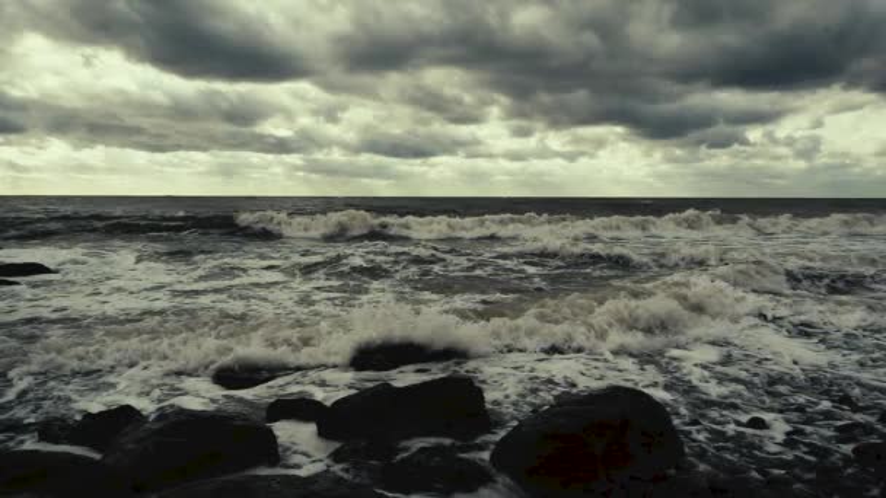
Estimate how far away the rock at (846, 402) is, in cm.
597.7
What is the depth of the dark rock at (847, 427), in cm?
532.8
